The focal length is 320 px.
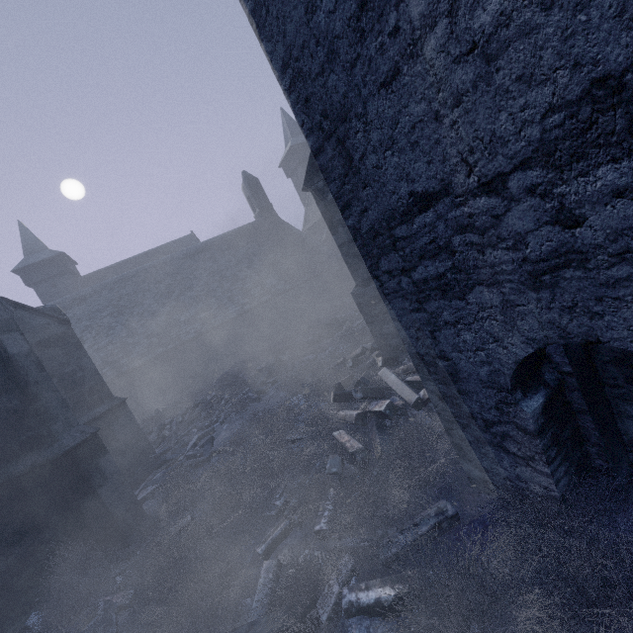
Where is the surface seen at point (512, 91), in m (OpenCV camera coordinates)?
(1.00, -1.15, 1.62)

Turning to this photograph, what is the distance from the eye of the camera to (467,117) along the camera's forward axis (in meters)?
1.86

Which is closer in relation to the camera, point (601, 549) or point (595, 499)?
point (601, 549)

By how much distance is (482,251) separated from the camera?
2.19 m

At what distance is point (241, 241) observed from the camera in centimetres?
2467

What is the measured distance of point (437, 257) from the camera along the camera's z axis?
2.53 metres

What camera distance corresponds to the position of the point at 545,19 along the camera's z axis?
1.40 meters

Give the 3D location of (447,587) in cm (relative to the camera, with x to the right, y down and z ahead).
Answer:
(108, 224, 262)

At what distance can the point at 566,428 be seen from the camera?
107 inches

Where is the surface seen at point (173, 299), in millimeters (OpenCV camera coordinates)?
(-9264, -1122, 20516)

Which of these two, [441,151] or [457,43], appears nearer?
[457,43]

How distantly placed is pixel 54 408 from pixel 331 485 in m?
4.84

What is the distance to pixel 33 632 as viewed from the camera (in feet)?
14.7

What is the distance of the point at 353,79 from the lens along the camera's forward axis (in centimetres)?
239

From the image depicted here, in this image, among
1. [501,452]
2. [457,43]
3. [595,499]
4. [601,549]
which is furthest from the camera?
[501,452]

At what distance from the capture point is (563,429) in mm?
2705

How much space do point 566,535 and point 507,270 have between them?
223 centimetres

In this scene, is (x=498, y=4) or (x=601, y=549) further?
(x=601, y=549)

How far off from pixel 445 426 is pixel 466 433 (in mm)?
287

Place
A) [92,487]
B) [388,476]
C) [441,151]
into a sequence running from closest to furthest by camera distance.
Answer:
1. [441,151]
2. [388,476]
3. [92,487]

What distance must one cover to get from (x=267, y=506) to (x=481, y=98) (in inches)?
219

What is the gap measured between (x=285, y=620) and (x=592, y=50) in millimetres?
4639

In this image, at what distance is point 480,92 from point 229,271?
71.1 feet
